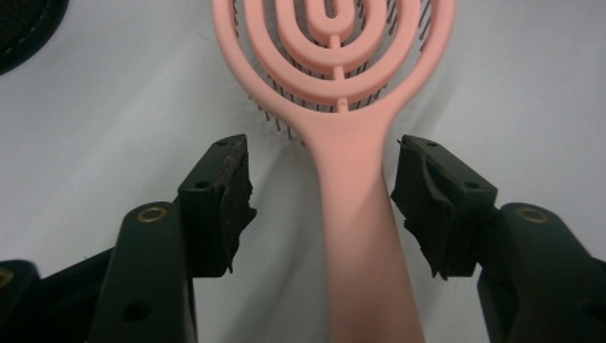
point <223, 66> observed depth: 12.8 centimetres
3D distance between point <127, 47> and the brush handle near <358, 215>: 11.6 centimetres
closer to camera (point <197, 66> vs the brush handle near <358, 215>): the brush handle near <358, 215>
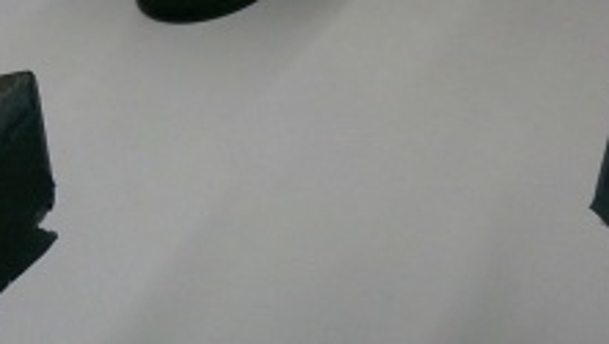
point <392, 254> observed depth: 18.1 centimetres
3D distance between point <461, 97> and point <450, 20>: 5.2 centimetres
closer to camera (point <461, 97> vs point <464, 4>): point <461, 97>
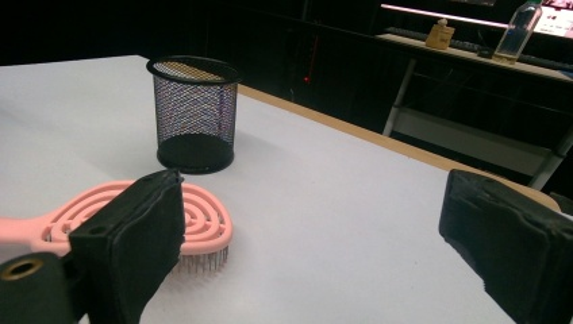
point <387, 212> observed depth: 29.5 centimetres
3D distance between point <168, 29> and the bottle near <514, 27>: 140.6 centimetres
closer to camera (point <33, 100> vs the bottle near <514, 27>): point <33, 100>
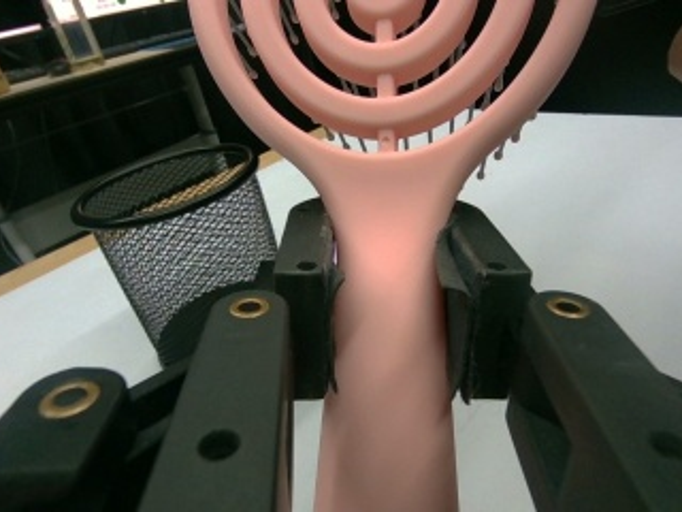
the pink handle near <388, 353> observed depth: 7.7 centimetres
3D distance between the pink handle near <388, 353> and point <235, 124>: 185.8 centimetres
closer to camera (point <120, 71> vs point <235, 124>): point <120, 71>
